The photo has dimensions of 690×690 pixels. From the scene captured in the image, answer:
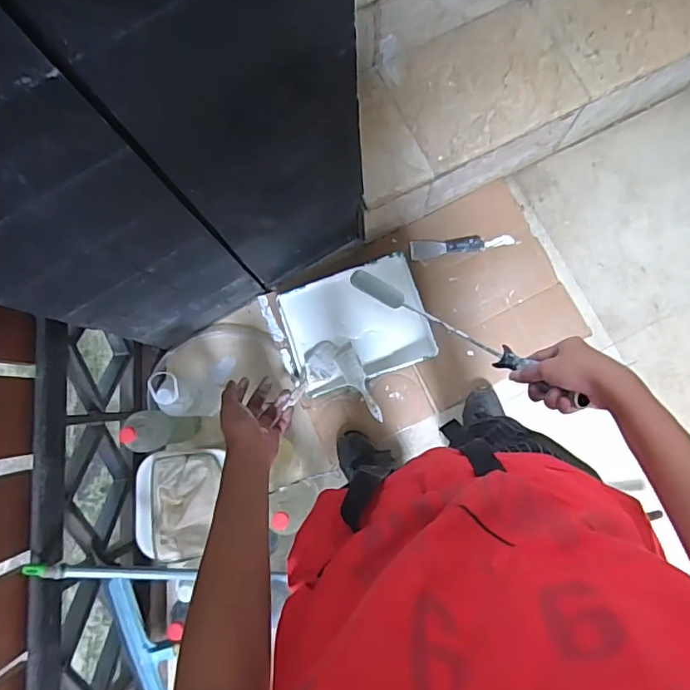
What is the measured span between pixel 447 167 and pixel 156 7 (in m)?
0.798

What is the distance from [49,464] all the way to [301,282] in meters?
0.719

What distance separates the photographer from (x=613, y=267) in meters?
1.351

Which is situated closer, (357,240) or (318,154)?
(318,154)

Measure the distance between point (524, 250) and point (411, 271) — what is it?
1.022 ft

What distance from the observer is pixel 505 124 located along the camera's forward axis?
1148mm

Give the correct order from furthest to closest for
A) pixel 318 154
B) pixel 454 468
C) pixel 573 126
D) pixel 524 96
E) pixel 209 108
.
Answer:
pixel 573 126, pixel 524 96, pixel 318 154, pixel 209 108, pixel 454 468

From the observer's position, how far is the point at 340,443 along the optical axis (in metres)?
1.341

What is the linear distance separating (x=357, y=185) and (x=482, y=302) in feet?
1.613

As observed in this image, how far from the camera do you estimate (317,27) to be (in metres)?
0.596

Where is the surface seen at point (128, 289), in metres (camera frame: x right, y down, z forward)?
(-0.392, -0.101, 0.955)

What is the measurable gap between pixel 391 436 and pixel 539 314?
502mm

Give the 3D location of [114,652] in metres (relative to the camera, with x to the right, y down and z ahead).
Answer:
(-0.514, 0.684, 1.205)

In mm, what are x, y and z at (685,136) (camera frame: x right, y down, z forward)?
(916, -561, 1370)

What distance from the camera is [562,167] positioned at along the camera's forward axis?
138.0 centimetres

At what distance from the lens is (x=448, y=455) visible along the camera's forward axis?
500 millimetres

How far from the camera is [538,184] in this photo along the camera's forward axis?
137.9cm

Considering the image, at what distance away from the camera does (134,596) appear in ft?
3.608

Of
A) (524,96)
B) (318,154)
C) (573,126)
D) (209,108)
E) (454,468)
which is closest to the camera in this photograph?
(454,468)

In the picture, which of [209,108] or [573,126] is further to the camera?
[573,126]

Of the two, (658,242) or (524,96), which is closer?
(524,96)

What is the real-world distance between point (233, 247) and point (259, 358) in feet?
1.282

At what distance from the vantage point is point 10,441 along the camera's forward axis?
97.8cm
